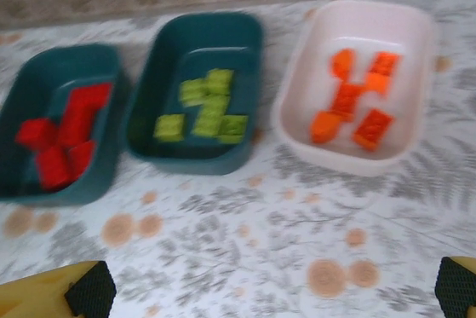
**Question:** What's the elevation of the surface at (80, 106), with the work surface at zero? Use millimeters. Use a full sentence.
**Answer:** Measured up from the work surface, the surface at (80, 106) is at 27 millimetres.

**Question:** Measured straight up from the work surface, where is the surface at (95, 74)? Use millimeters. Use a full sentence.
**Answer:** Measured up from the work surface, the surface at (95, 74) is at 19 millimetres.

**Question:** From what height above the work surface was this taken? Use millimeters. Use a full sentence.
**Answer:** The camera is 384 millimetres above the work surface.

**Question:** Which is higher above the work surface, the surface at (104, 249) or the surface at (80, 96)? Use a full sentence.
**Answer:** The one that's higher is the surface at (80, 96).

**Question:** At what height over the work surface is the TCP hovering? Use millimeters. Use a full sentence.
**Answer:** To bring its tips level with the work surface, the hand must descend 286 millimetres.

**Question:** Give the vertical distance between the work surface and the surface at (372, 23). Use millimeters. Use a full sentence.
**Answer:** Measured up from the work surface, the surface at (372, 23) is at 36 millimetres.

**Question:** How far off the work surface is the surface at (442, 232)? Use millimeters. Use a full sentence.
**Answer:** Measured up from the work surface, the surface at (442, 232) is at 0 millimetres.

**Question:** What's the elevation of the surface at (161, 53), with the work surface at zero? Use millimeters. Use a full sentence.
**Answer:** Relative to the work surface, the height of the surface at (161, 53) is 42 millimetres.

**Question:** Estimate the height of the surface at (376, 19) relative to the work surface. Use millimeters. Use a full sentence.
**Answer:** The surface at (376, 19) is 43 millimetres above the work surface.

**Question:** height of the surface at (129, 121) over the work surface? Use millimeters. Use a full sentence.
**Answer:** The surface at (129, 121) is 62 millimetres above the work surface.

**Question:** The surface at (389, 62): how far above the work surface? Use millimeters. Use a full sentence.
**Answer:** The surface at (389, 62) is 27 millimetres above the work surface.

